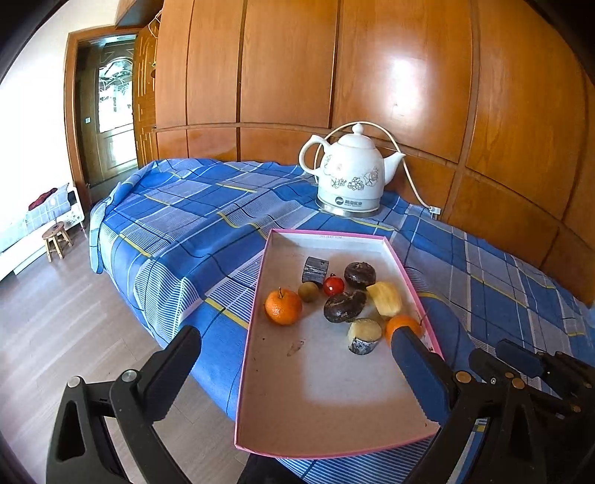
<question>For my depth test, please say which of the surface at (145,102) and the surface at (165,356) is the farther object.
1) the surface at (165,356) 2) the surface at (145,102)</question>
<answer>2) the surface at (145,102)</answer>
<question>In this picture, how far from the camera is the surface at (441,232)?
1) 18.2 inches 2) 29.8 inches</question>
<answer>1) 18.2 inches</answer>
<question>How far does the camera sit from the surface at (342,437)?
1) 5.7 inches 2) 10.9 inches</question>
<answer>1) 5.7 inches</answer>
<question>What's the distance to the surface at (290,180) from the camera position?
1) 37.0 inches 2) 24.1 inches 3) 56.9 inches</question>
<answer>2) 24.1 inches</answer>
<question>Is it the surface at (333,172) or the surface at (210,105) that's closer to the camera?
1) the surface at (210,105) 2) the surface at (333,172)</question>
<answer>2) the surface at (333,172)</answer>
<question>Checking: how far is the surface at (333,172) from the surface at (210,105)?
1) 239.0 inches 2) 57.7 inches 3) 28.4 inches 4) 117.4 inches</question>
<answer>3) 28.4 inches</answer>
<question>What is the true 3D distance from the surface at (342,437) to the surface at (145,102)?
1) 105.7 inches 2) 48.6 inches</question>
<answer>1) 105.7 inches</answer>
